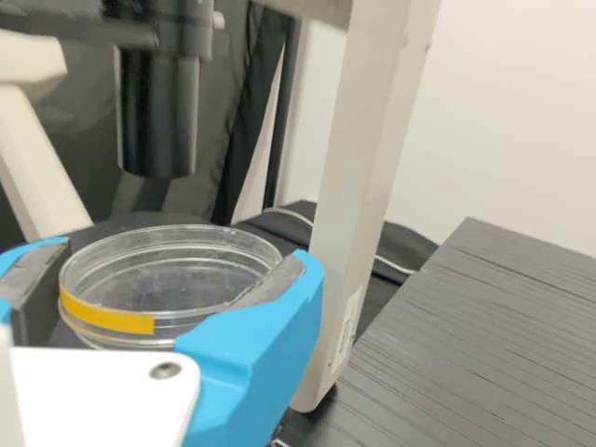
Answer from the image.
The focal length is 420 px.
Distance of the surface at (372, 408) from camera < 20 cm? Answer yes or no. no
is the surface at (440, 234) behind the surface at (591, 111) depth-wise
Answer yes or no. yes
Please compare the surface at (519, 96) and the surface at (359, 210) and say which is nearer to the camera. In the depth comparison of the surface at (519, 96) and the surface at (359, 210), the closer one is the surface at (359, 210).
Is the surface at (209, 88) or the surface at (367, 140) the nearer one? From the camera's viewpoint, the closer of the surface at (209, 88) and the surface at (367, 140) is the surface at (367, 140).
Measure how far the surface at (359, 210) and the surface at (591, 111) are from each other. The distance of the surface at (359, 210) from the surface at (591, 111) is about 85.1 cm.
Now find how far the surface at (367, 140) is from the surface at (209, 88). distance from the surface at (209, 88) to the surface at (367, 140) is roughly 99.8 cm
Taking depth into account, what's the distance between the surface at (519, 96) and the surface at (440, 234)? A string stretched from the surface at (519, 96) to the surface at (440, 234) would measure 34.4 cm.
